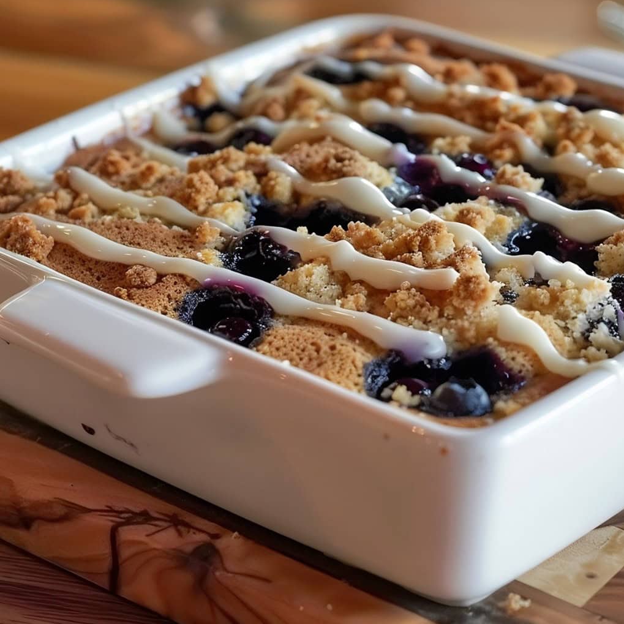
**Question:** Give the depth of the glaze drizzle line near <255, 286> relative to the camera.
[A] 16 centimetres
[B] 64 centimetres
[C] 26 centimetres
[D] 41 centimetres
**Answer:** B

